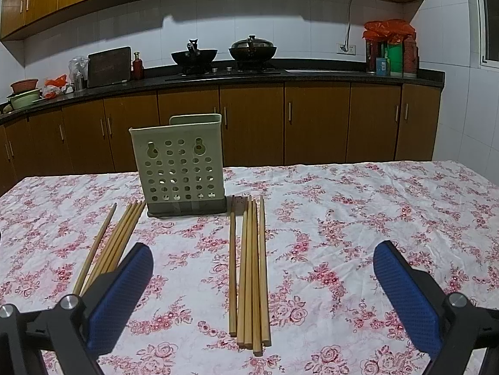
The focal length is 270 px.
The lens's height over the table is 0.225m.
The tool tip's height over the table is 0.139m.
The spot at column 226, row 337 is 0.000m above the table.
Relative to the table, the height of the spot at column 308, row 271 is 0.000m.
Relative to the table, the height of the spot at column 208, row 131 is 0.132m.
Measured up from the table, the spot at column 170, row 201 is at 0.024m.
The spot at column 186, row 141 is 0.119m above the table.
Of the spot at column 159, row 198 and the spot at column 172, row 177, the spot at column 159, row 198 is lower.
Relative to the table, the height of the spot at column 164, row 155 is 0.101m.
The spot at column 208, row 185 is 0.048m above the table.
